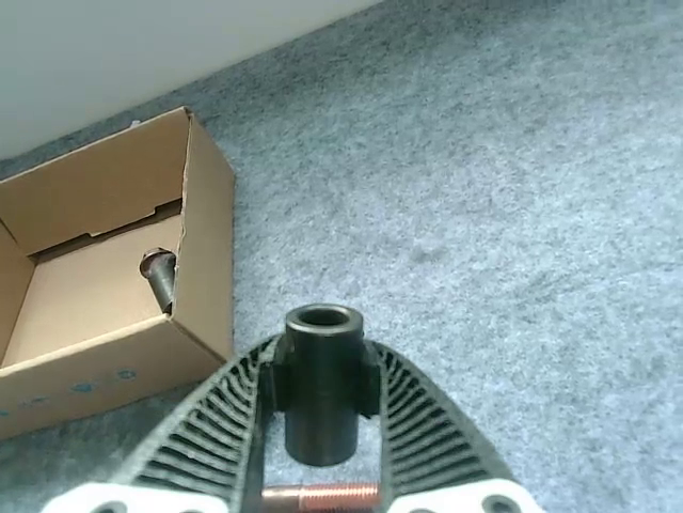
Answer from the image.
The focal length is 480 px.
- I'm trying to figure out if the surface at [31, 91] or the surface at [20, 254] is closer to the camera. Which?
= surface at [20, 254]
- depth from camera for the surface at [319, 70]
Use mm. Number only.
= 366
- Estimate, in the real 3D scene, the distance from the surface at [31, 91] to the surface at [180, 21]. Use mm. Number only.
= 147
